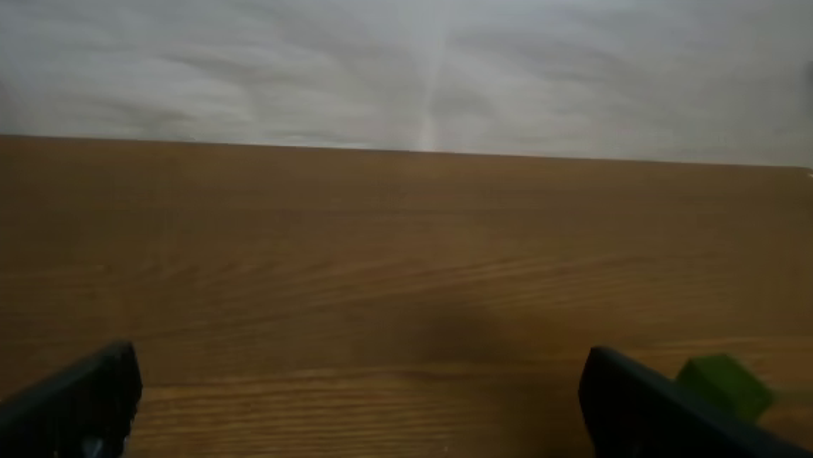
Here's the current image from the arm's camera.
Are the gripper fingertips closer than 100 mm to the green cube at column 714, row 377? no
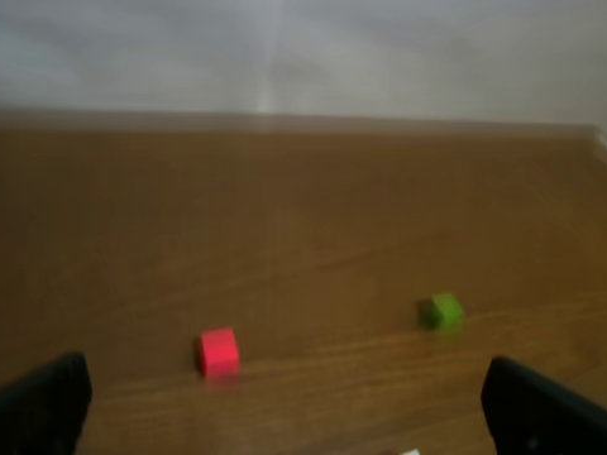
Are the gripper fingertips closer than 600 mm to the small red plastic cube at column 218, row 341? yes
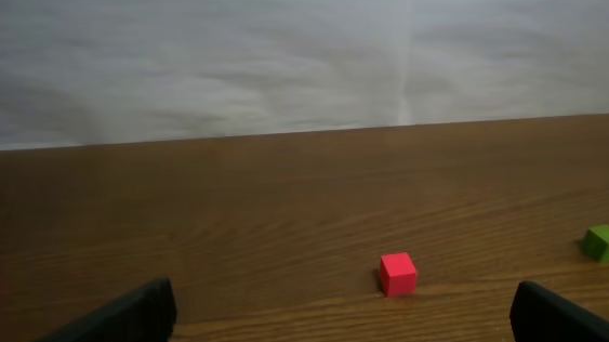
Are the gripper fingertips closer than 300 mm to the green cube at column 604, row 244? no
